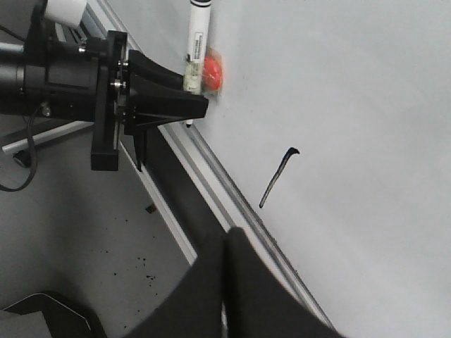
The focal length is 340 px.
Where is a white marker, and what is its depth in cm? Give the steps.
Location: (196, 53)
Opposite edges: (187, 45), (205, 47)
Size in the image = sqrt((205 - 187)^2 + (47 - 45)^2) = 18 px
Actual size ≈ 1.4 cm
Distance from the camera = focal length * actual size / size in the image = 340 * 1.4 / 18 = 26.4 cm
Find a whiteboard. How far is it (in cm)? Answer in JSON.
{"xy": [342, 81], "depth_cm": 18.9}
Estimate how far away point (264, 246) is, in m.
0.355
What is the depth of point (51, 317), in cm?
89.9
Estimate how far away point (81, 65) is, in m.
0.258
